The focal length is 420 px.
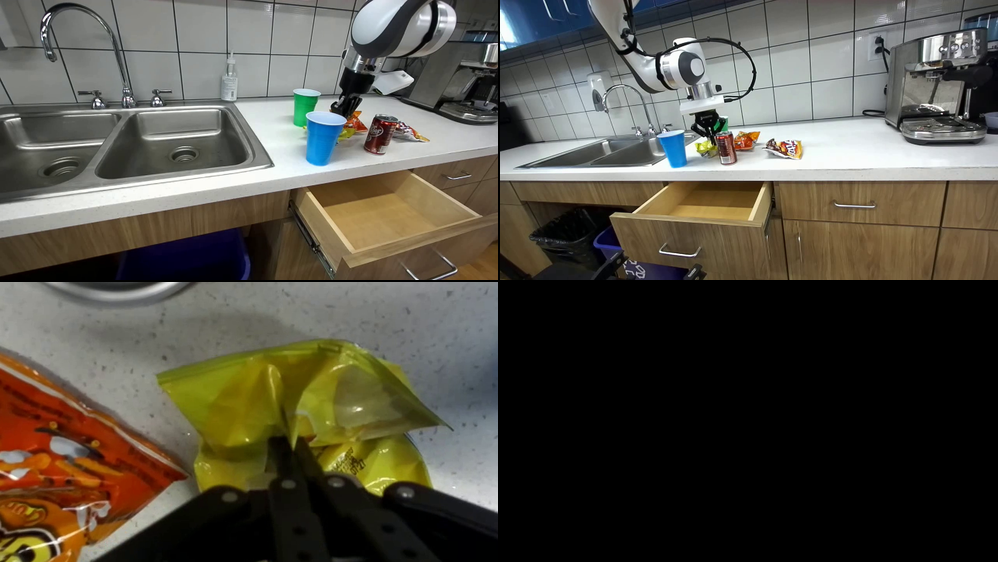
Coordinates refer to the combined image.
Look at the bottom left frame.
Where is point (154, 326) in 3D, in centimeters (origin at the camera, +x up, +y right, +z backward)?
(4.3, -4.3, -18.9)

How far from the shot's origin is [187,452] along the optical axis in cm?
22.1

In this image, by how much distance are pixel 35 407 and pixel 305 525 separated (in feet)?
0.448

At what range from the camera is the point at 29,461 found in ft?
0.548

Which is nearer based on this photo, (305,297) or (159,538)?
(159,538)

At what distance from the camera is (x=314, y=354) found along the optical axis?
0.545 feet

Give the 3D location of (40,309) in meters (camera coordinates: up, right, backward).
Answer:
(0.051, -0.094, -0.182)

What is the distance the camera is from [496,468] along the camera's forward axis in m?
0.234

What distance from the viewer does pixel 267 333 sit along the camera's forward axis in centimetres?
19.3

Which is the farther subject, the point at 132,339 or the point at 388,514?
the point at 132,339

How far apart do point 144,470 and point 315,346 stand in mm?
97

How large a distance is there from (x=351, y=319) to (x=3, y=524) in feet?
0.590

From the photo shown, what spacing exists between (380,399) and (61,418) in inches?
5.37

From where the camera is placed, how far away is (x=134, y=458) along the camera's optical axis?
197mm

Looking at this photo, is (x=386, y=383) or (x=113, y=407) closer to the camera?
(x=386, y=383)

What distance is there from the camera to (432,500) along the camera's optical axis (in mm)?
120

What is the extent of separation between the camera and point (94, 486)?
0.589 feet
